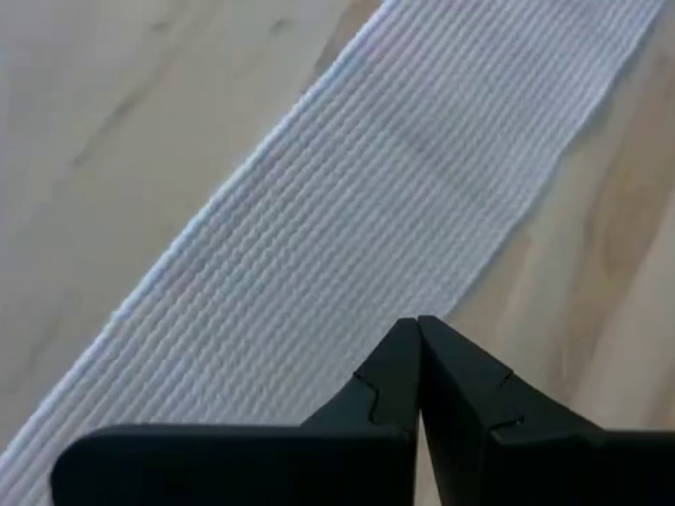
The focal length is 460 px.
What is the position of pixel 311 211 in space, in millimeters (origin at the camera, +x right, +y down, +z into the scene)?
(-7, -12, 132)

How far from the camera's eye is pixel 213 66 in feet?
0.42

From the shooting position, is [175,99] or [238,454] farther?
[175,99]

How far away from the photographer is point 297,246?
131mm

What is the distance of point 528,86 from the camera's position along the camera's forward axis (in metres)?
0.15

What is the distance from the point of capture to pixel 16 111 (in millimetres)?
118

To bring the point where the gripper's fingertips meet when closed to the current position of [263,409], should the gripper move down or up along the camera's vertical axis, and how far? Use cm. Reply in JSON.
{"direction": "down", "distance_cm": 2.3}

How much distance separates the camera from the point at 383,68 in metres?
0.14

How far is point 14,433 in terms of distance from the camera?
0.12 metres

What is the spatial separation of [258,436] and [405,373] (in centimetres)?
4.3

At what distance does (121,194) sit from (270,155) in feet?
0.13

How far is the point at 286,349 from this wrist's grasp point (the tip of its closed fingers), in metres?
0.04

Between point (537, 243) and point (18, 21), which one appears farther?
point (537, 243)

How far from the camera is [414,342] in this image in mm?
87

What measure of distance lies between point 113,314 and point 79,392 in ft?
0.07

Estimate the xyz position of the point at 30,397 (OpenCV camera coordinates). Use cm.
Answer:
(-7.5, 3.5, 11.6)

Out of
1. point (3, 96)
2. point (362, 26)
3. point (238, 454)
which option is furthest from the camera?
point (362, 26)

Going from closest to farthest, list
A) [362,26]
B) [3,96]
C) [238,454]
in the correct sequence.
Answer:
[238,454], [3,96], [362,26]

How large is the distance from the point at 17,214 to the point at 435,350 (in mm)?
106

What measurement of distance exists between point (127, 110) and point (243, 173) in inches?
1.31

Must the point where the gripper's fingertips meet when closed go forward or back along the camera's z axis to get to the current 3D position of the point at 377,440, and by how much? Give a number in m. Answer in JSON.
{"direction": "back", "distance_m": 0.075}

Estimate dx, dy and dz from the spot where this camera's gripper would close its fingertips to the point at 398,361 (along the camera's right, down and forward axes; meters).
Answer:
(-0.008, -0.001, -0.030)

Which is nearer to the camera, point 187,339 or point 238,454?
point 238,454

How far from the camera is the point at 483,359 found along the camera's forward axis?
78 mm

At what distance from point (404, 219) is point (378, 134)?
0.03m

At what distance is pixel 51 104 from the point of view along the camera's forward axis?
0.12 meters

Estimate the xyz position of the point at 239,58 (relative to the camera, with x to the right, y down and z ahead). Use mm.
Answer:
(-27, -54, 130)
